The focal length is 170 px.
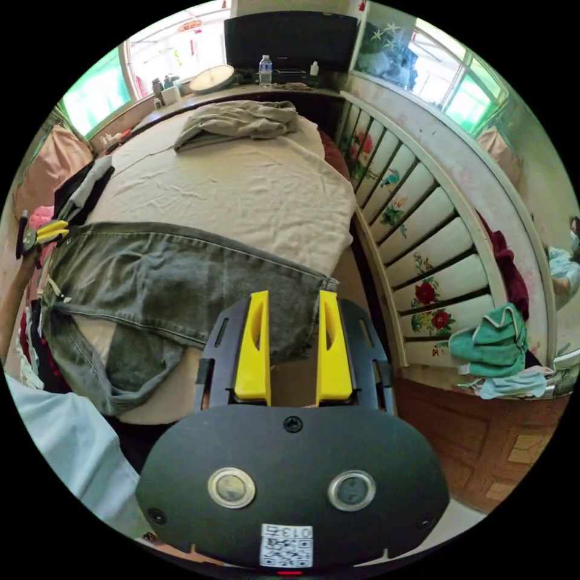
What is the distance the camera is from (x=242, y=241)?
0.335 metres

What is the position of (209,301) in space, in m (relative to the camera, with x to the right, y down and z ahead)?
(-0.148, 0.012, 0.290)

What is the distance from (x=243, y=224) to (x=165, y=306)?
23.7cm

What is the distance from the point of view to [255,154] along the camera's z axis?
41.2 centimetres

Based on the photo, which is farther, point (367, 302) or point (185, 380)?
point (367, 302)

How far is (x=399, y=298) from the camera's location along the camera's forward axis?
854 mm

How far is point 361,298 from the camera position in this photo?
1340 millimetres

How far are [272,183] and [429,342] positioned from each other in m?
0.930

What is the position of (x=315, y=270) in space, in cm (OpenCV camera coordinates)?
(4.8, -4.9, 32.9)

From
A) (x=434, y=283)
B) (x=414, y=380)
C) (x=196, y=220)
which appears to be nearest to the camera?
(x=196, y=220)

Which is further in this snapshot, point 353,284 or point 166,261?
point 353,284

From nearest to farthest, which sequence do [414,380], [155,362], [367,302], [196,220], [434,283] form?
[155,362]
[196,220]
[434,283]
[414,380]
[367,302]

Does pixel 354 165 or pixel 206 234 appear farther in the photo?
pixel 354 165

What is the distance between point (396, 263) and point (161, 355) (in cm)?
106.3

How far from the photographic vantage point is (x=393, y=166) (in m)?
0.626

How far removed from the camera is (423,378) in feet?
2.452

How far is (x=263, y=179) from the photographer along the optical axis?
0.384m

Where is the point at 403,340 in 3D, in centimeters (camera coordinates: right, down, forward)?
(66.5, 26.5, 84.9)

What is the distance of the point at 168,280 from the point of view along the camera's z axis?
28.9cm

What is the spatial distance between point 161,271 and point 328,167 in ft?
1.616

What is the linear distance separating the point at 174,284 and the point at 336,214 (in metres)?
0.386

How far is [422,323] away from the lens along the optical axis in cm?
69.4

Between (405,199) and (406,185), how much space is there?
7.2 cm
